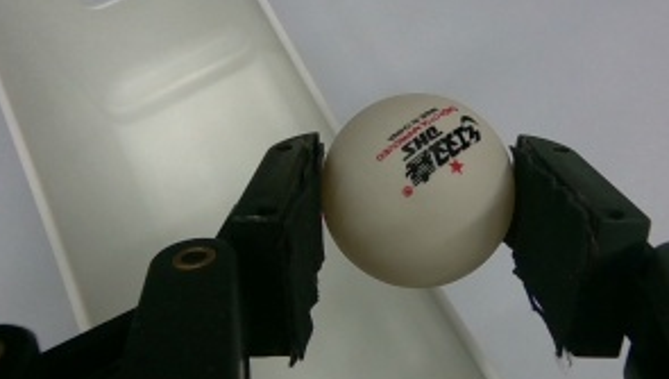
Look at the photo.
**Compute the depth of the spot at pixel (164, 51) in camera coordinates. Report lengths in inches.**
approximately 11 in

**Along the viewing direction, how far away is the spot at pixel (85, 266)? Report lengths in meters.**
approximately 0.17 m

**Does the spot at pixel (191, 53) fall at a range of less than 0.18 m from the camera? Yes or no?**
no

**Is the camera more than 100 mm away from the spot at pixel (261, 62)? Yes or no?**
yes

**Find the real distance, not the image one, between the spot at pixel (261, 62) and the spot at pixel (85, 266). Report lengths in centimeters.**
approximately 15 cm

